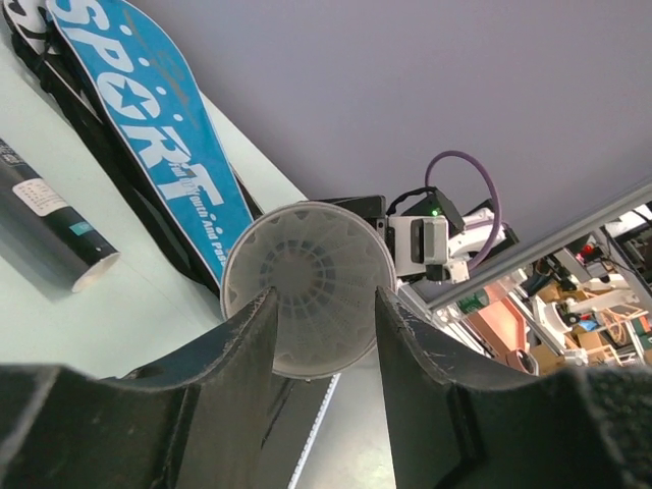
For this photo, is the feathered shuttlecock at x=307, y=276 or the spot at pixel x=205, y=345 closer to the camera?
The spot at pixel x=205, y=345
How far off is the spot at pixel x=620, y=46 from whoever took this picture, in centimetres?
64.3 cm
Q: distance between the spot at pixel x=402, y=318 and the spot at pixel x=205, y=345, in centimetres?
5.2 cm
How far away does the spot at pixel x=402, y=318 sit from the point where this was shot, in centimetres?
10.9 cm
